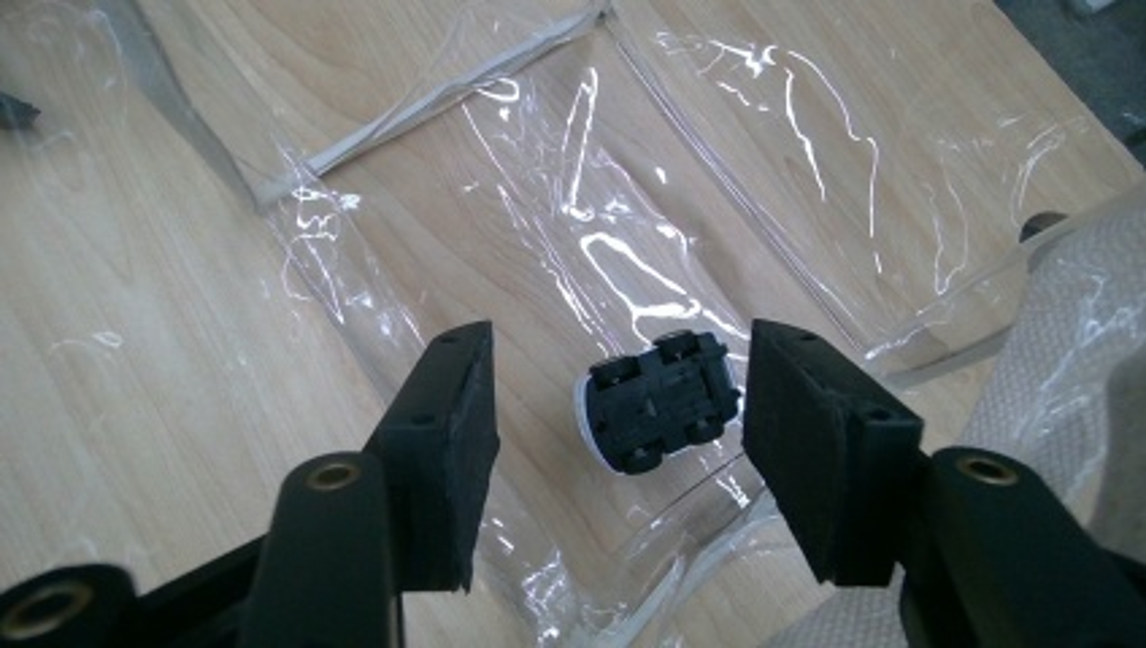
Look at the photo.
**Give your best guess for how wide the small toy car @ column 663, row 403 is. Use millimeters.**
approximately 38 mm

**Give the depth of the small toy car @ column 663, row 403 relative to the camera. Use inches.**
approximately 8.5 in

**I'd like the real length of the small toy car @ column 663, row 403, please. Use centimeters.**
approximately 5.7 cm

